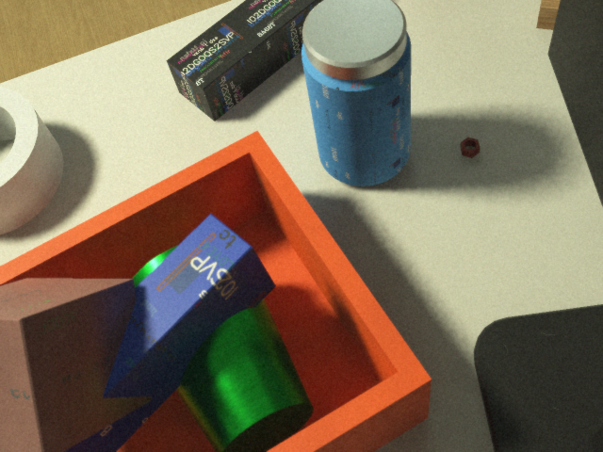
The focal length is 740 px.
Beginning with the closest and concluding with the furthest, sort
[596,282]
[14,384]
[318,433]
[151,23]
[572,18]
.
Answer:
1. [14,384]
2. [318,433]
3. [572,18]
4. [596,282]
5. [151,23]

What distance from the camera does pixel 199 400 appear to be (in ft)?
1.35

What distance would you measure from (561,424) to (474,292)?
10.0cm

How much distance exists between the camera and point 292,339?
492 millimetres

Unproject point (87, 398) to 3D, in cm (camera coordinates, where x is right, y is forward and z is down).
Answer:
(-10.5, 36.6, 8.5)

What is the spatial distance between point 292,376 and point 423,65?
0.30 m

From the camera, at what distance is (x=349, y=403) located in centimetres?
39.3

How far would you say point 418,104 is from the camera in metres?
0.58

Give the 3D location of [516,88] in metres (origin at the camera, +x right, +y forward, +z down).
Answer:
(0.167, 0.576, -0.106)

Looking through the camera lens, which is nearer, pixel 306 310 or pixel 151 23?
pixel 306 310

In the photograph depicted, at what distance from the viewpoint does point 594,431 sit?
0.43m

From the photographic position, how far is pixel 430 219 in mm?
528

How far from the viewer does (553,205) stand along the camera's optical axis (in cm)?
52.2

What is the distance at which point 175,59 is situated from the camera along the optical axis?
58.1 cm

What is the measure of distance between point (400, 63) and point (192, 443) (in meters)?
0.27

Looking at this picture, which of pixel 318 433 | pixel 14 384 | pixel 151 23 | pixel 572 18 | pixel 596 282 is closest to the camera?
pixel 14 384

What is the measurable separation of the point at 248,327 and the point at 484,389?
15.1 centimetres

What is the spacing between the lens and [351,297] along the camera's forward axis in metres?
0.42

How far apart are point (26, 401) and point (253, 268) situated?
0.443ft

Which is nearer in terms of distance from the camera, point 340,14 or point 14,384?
point 14,384

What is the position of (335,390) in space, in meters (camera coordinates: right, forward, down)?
(0.022, 0.472, 0.104)

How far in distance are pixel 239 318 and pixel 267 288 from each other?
0.081 ft

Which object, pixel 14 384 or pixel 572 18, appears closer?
pixel 14 384
